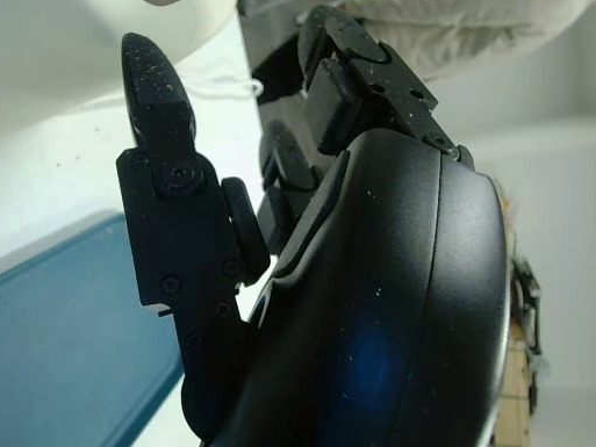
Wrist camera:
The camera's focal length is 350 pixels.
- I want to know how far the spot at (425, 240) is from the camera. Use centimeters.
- 6.7 centimeters
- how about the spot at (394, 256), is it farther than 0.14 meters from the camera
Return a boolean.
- False
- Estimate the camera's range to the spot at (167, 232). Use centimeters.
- 7.4 centimeters
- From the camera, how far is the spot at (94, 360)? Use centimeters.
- 24.3 centimeters
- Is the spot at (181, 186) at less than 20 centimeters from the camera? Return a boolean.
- True
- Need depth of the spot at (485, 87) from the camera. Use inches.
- 103.9 inches
